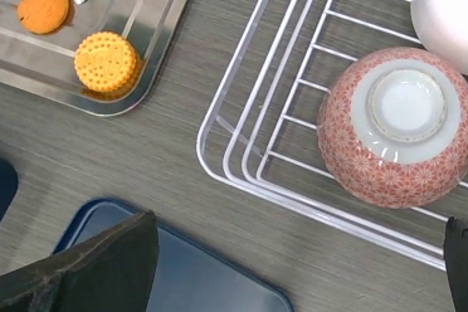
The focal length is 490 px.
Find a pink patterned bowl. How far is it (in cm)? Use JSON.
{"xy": [399, 118], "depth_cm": 30.4}
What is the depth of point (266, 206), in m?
0.373
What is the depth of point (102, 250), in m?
0.110
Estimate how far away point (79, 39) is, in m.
0.404
